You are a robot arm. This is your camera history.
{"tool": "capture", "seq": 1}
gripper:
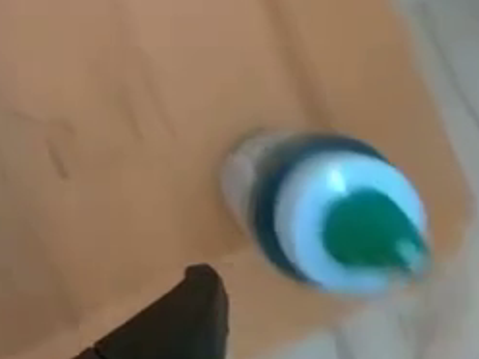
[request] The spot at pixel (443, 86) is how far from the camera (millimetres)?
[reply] About 220 mm from the camera.
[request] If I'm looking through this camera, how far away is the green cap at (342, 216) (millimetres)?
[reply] Roughly 116 mm.
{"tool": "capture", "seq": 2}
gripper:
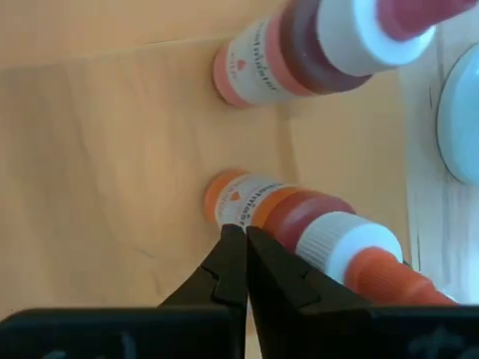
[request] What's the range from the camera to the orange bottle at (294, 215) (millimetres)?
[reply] Around 105 mm.
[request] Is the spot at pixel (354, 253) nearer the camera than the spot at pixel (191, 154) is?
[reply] yes
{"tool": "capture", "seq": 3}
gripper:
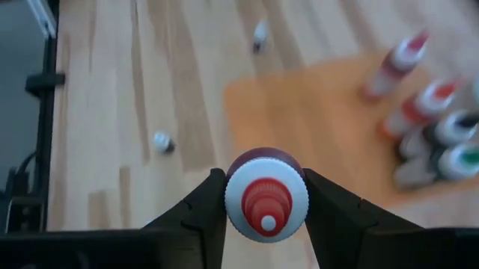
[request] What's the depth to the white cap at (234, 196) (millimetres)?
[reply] 81 mm or so.
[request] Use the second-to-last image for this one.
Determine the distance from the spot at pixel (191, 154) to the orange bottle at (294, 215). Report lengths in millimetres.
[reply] My estimate is 78 mm.
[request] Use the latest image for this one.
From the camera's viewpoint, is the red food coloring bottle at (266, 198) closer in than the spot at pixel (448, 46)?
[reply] yes
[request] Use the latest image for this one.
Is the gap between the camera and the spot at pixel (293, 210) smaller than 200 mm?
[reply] yes
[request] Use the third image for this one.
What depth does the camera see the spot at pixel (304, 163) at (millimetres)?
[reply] It's about 332 mm away.
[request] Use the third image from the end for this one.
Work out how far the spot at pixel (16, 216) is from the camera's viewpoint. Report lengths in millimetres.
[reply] I'd estimate 205 mm.
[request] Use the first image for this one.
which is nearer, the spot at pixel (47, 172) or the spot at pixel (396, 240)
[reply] Looks like the spot at pixel (396, 240).
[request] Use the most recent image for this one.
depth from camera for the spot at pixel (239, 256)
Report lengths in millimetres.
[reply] 295 mm or so.
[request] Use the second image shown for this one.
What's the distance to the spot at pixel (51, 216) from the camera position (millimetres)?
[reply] The camera is 143 mm from the spot at pixel (51, 216).
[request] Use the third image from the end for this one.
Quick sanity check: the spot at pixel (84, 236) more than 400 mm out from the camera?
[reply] no
